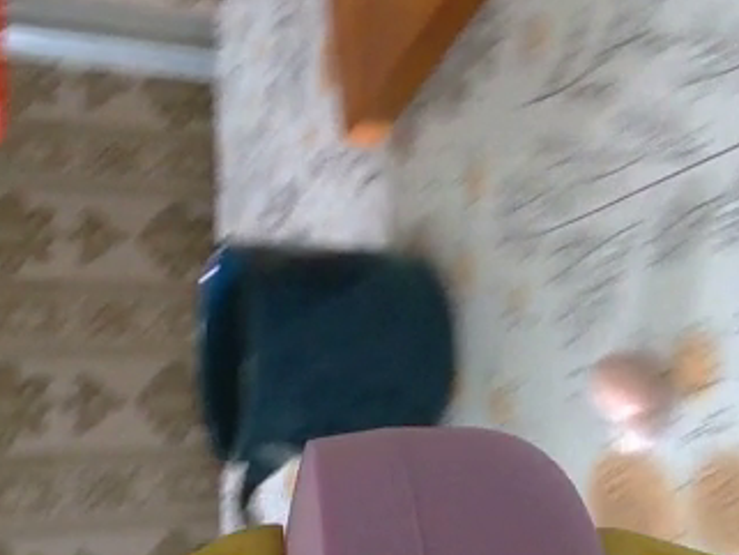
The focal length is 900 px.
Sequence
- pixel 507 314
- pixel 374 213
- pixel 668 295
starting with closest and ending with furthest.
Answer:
pixel 668 295, pixel 507 314, pixel 374 213

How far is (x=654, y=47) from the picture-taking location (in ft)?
0.814

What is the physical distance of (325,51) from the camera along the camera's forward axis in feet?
1.684

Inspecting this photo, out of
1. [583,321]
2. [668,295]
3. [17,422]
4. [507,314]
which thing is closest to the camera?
[668,295]

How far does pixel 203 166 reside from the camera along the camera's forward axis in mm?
842

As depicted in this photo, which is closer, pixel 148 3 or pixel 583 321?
pixel 583 321

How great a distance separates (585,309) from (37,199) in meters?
0.619

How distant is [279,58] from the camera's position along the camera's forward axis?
1.965ft

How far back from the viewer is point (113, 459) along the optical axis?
770 mm

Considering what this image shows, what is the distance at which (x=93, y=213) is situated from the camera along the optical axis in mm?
798

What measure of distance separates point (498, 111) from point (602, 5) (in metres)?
0.068

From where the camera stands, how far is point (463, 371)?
352mm

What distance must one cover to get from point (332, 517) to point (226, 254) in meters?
0.295

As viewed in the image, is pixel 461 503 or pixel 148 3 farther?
pixel 148 3

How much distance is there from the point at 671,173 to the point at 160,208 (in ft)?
2.098

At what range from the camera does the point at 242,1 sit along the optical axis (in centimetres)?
69.9

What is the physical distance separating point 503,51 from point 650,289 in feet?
0.396

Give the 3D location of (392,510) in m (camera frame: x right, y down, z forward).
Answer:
(0.002, 0.020, 0.078)

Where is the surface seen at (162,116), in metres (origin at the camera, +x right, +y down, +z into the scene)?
(-0.189, -0.148, 0.836)

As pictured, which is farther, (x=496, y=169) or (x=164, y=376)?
(x=164, y=376)

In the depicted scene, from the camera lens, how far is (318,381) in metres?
0.328

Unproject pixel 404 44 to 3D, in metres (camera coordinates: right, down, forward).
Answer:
(0.015, -0.096, 0.368)

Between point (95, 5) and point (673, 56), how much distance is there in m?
0.662
